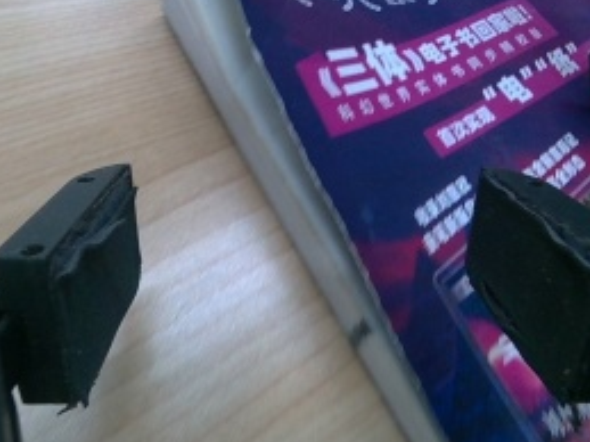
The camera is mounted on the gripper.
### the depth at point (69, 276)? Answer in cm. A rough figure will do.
7 cm

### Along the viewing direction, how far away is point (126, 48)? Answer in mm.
159 mm

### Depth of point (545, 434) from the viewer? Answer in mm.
114 mm

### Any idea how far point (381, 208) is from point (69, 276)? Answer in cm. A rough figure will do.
8 cm

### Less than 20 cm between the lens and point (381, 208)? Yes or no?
Yes

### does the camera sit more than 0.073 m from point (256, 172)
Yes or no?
Yes

